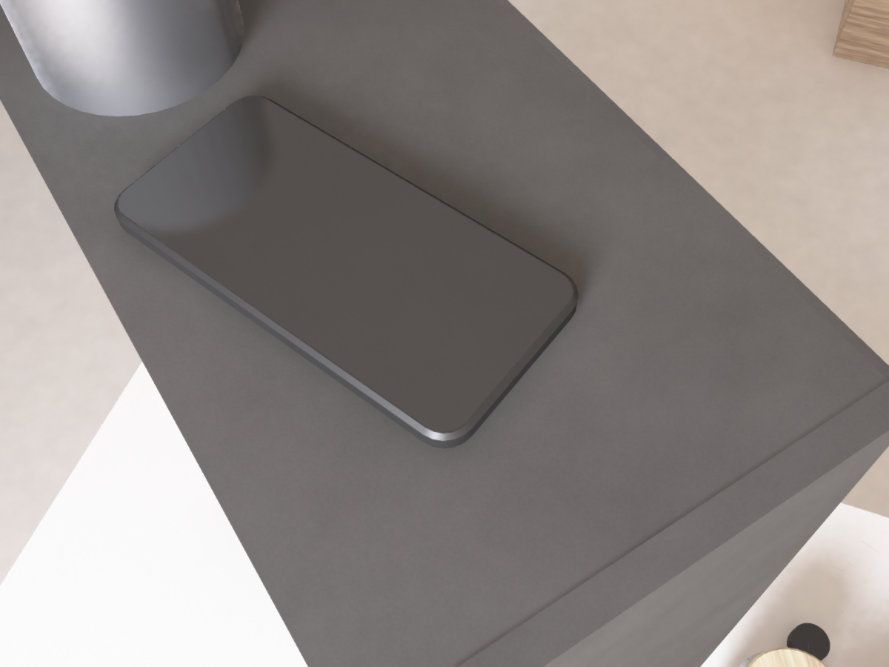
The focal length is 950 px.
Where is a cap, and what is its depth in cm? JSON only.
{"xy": [810, 640], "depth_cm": 85.9}
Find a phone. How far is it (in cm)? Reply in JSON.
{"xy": [352, 267], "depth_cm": 30.0}
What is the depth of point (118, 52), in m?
0.325
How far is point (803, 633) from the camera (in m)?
0.863
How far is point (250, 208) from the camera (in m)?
0.313
